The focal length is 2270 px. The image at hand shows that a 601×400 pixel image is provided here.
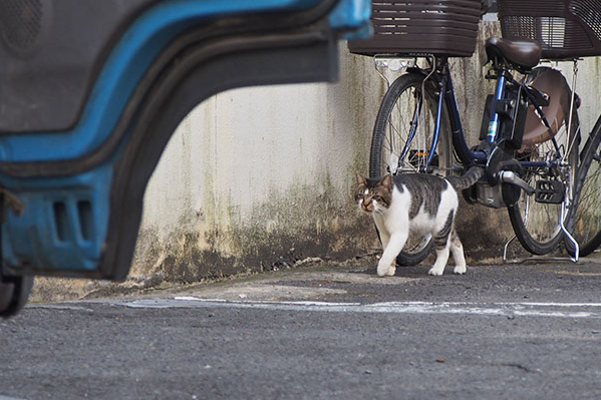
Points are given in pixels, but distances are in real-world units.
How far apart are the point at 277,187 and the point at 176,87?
8915mm

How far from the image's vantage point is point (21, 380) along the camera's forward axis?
6047 mm

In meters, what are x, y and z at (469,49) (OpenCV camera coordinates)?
(0.96, -0.86, 12.91)

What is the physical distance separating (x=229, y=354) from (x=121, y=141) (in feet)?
10.5

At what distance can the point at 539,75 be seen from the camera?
14563 mm

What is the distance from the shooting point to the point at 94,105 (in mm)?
3656

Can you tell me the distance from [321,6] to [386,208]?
942 cm

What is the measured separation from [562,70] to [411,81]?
4.07 meters

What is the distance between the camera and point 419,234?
44.4 feet

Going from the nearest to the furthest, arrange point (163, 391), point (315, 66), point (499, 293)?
point (315, 66) < point (163, 391) < point (499, 293)

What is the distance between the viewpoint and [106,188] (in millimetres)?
3742

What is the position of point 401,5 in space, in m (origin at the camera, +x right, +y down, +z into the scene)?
(0.54, -1.05, 12.20)

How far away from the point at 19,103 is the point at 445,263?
31.6 ft

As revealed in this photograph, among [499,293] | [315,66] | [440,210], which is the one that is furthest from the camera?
[440,210]

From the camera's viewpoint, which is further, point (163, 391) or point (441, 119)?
point (441, 119)

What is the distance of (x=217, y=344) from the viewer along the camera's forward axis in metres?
7.27

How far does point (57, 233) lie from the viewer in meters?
3.81

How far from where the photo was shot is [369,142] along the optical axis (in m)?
14.0

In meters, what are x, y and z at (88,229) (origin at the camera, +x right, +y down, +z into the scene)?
(-0.35, 0.05, 3.76)

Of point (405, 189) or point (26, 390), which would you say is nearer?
point (26, 390)

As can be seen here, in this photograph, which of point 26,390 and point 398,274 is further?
point 398,274

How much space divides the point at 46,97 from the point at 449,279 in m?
8.93

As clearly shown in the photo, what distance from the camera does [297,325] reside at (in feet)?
27.1
